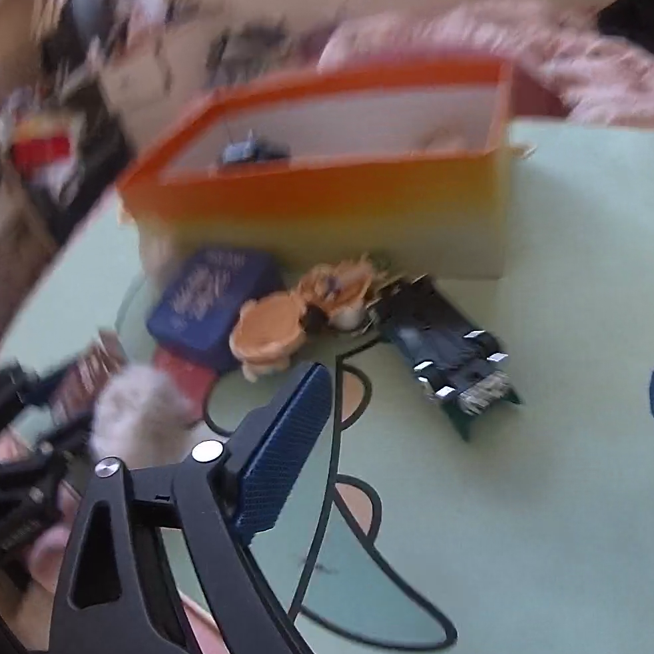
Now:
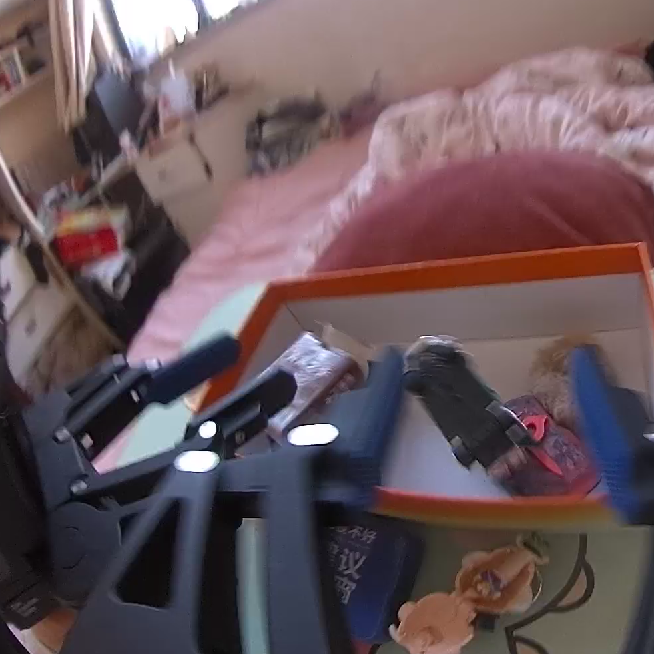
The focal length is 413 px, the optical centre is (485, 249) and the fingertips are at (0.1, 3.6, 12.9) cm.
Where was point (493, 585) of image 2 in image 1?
[328, 286]
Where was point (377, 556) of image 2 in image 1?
[241, 277]
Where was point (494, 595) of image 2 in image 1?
[328, 296]
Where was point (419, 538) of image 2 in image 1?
[281, 266]
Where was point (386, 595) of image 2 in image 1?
[235, 303]
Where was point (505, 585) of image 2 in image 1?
[340, 288]
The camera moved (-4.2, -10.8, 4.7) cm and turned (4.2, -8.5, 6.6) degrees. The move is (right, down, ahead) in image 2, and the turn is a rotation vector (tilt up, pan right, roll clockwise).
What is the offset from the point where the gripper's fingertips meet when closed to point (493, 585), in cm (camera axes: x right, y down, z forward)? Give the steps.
Same point in image 1: (328, 286)
Lens distortion: too large to triangulate
Depth ≈ 13.6 cm
Right of the camera ≈ 0.3 cm
Down from the camera ≈ 14.7 cm
Offset = (right, down, depth) - fingertips = (0.3, 14.7, 13.6) - (0.1, 3.6, 12.9) = (0.2, 11.1, 0.7) cm
Is that point where the fingertips would close? no
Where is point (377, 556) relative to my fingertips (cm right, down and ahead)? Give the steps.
Same point in image 1: (241, 277)
Lens distortion: too large to triangulate
Depth ≈ 15.5 cm
Right of the camera ≈ -5.3 cm
Down from the camera ≈ 15.0 cm
Offset = (right, down, depth) - fingertips = (-5.3, 15.0, 15.5) - (0.1, 3.6, 12.9) = (-5.4, 11.4, 2.6) cm
Is that point where the fingertips would close? no
